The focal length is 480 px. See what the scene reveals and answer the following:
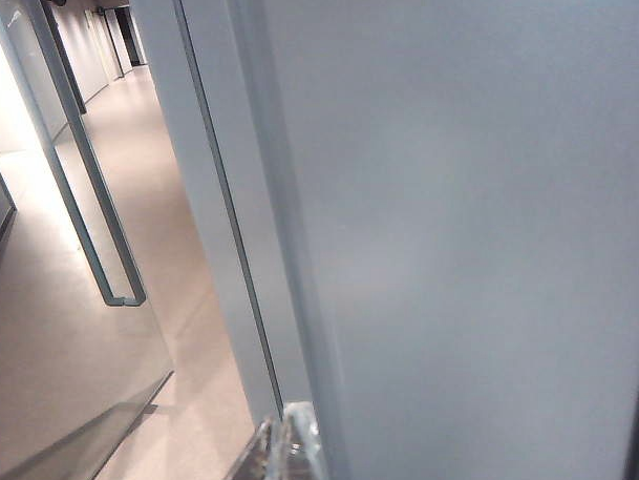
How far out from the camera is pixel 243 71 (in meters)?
0.23

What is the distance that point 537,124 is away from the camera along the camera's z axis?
22.5cm

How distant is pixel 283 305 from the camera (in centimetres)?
28.0

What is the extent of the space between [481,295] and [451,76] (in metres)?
0.12

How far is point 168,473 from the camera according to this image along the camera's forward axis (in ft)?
4.69

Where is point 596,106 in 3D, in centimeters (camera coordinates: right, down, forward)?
(12.7, -6.1, 21.8)

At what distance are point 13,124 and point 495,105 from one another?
5477 mm

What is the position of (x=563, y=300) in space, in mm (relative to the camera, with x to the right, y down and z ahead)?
(134, 33, 262)

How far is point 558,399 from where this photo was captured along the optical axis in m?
0.29

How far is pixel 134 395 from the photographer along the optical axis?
1.71 meters

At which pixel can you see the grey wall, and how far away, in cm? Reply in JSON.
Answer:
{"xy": [477, 253], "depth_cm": 25.8}

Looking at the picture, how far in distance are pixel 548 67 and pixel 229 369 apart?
1761 mm

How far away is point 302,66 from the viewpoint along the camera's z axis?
23.0 centimetres

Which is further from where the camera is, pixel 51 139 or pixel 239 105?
pixel 51 139

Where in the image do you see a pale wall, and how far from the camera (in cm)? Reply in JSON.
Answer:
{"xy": [477, 221], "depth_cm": 25.0}

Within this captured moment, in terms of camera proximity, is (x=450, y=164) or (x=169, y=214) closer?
(x=450, y=164)

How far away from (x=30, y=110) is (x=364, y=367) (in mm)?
1414

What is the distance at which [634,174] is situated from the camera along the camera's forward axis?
22.7cm

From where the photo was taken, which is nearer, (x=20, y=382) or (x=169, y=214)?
(x=20, y=382)
